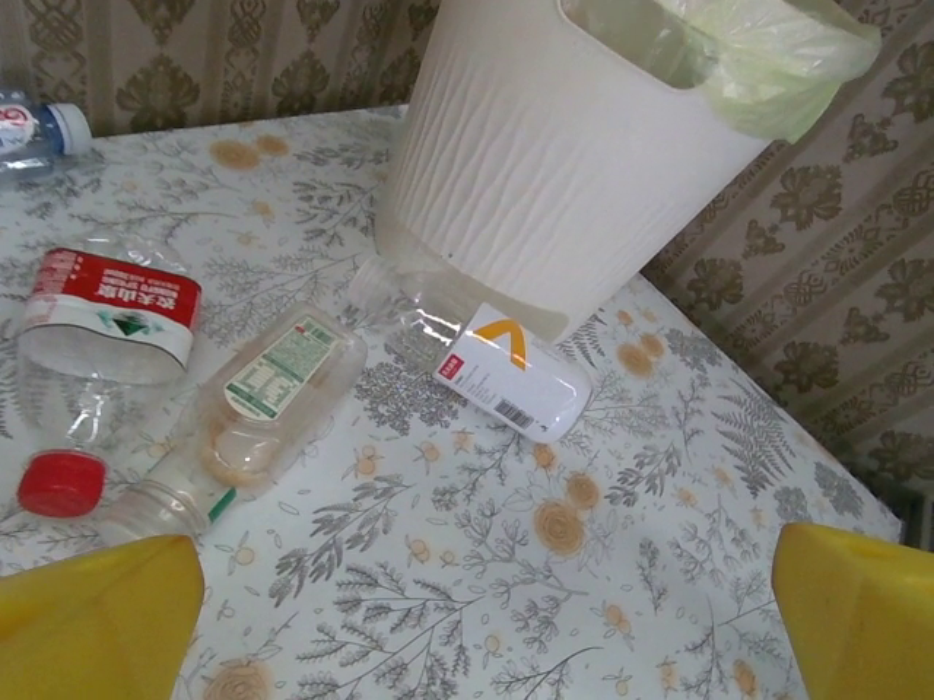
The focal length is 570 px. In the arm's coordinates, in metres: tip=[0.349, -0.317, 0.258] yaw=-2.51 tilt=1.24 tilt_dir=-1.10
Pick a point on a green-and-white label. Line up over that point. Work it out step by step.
Green-and-white label: at (279, 385)
Spot straight below the gripper: below the image
Error right in the image ≈ -0.039 m
Error up in the image ≈ 0.156 m
Image right, in the arm's axes = (cos(yaw), sin(yaw)) = (cos(-2.51), sin(-2.51)) = (-0.807, -0.590)
Image up, in the arm's axes = (-sin(yaw), cos(yaw)) = (0.590, -0.807)
Move = error right × image right + error up × image up = -0.039 × (-0.807, -0.590) + 0.156 × (0.590, -0.807) = (0.124, -0.103) m
New position = tip + move = (0.349, -0.317) + (0.124, -0.103) = (0.473, -0.420) m
Distance to move = √(0.124² + (-0.103)²) = 0.161 m
Already lined up (within 0.02 m)? 0.161 ≥ 0.02, so no
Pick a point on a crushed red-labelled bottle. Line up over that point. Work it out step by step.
Crushed red-labelled bottle: at (110, 312)
Spot straight below the gripper: below the image
Error right in the image ≈ -0.137 m
Error up in the image ≈ 0.189 m
Image right, in the arm's axes = (cos(yaw), sin(yaw)) = (cos(-2.51), sin(-2.51)) = (-0.807, -0.590)
Image up, in the arm's axes = (-sin(yaw), cos(yaw)) = (0.590, -0.807)
Move = error right × image right + error up × image up = -0.137 × (-0.807, -0.590) + 0.189 × (0.590, -0.807) = (0.222, -0.072) m
New position = tip + move = (0.349, -0.317) + (0.222, -0.072) = (0.571, -0.389) m
Distance to move = √(0.222² + (-0.072)²) = 0.233 m
Already lined up (within 0.02 m)? 0.233 ≥ 0.02, so no
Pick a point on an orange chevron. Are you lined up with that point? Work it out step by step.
Orange chevron: at (505, 328)
Spot straight below the gripper: below the image
Error right in the image ≈ 0.094 m
Error up in the image ≈ 0.244 m
Image right, in the arm's axes = (cos(yaw), sin(yaw)) = (cos(-2.51), sin(-2.51)) = (-0.807, -0.590)
Image up, in the arm's axes = (-sin(yaw), cos(yaw)) = (0.590, -0.807)
Move = error right × image right + error up × image up = 0.094 × (-0.807, -0.590) + 0.244 × (0.590, -0.807) = (0.068, -0.252) m
New position = tip + move = (0.349, -0.317) + (0.068, -0.252) = (0.417, -0.569) m
Distance to move = √(0.068² + (-0.252)²) = 0.261 m
Lined up (within 0.02 m)? 0.261 ≥ 0.02, so no
